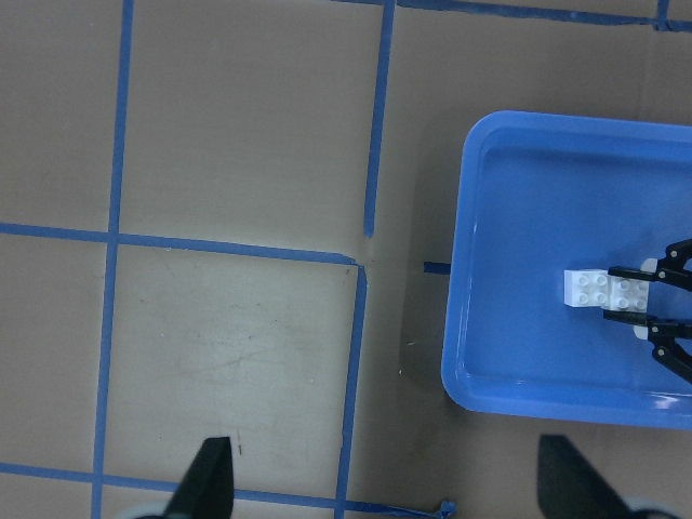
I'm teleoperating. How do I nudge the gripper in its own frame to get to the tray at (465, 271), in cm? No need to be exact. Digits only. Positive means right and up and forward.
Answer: (9, 2, 28)
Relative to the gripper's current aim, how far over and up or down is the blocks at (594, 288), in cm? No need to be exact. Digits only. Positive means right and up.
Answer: (21, 0)
